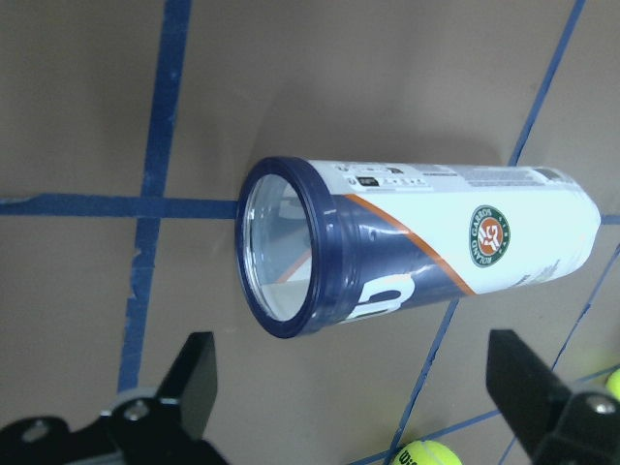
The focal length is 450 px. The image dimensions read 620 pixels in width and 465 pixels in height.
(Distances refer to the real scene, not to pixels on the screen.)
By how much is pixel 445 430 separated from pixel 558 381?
0.388 m

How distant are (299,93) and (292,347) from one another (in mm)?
154

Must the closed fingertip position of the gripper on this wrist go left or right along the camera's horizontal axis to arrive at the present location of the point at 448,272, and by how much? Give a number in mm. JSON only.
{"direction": "right", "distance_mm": 47}

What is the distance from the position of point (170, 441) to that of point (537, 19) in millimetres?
292

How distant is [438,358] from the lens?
38.3 centimetres

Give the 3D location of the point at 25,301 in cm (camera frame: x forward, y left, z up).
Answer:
(18.7, 12.1, -2.9)

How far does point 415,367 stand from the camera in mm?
370

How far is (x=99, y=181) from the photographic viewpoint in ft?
0.594

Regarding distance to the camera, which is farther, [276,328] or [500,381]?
[276,328]

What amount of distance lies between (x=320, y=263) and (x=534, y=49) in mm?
213

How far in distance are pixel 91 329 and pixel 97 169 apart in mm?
77

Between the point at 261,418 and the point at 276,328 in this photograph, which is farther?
the point at 261,418

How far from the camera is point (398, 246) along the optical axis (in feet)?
0.597

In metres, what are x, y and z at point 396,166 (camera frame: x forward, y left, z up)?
(0.212, -0.037, 0.030)

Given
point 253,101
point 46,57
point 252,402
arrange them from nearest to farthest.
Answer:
1. point 46,57
2. point 253,101
3. point 252,402

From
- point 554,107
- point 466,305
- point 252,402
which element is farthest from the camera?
point 466,305

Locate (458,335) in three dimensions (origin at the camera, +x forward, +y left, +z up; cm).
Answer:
(38.3, -11.9, -8.8)

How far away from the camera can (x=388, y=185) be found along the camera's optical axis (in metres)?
0.192

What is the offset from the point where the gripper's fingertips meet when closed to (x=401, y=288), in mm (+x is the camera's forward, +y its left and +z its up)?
(30, -24, 15)

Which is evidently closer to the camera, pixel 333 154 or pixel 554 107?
pixel 333 154

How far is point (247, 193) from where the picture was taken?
0.681 ft

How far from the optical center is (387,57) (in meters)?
0.225

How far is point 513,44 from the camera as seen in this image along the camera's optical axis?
10.48 inches

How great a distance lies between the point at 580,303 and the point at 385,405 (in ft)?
0.872

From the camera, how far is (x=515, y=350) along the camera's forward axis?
0.127 m

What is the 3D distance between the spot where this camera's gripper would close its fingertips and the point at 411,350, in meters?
0.213

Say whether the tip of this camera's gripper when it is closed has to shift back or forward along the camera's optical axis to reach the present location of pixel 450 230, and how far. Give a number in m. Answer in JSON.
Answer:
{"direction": "forward", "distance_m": 0.039}
